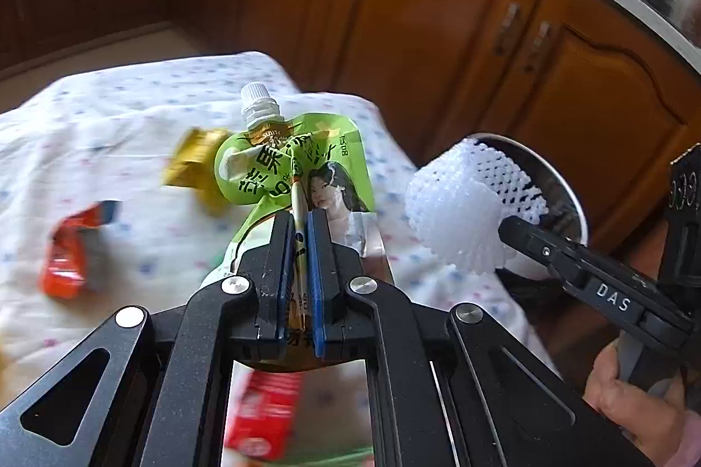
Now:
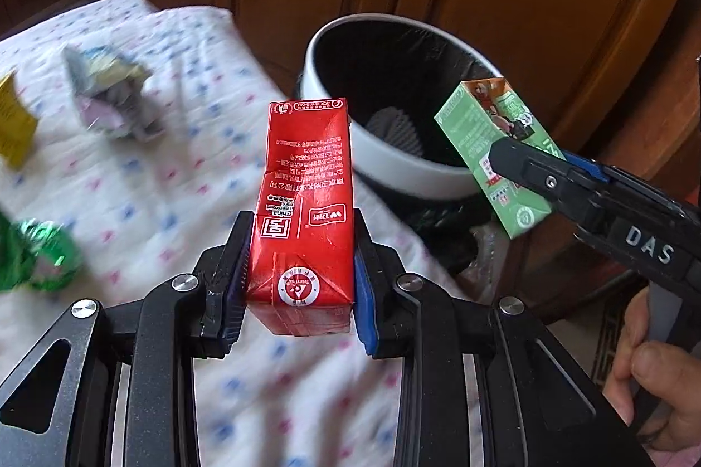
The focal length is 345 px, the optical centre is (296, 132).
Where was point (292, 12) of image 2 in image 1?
[392, 100]
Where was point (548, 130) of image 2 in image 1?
[589, 235]
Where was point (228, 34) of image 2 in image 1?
[386, 131]
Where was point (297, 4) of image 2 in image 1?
[398, 93]
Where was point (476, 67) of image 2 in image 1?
[556, 184]
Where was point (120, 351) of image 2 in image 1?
on the gripper
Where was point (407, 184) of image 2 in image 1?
[518, 268]
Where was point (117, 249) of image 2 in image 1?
hidden
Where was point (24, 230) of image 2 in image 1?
hidden
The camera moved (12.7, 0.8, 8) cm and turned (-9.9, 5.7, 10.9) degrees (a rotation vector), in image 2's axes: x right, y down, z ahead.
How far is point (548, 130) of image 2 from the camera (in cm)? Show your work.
Match in image 1: (589, 235)
Lens distortion: too large to triangulate
Estimated depth ≈ 52.1 cm
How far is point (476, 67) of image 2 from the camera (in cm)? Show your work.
Match in image 1: (556, 184)
Lens distortion: too large to triangulate
Estimated depth ≈ 31.3 cm
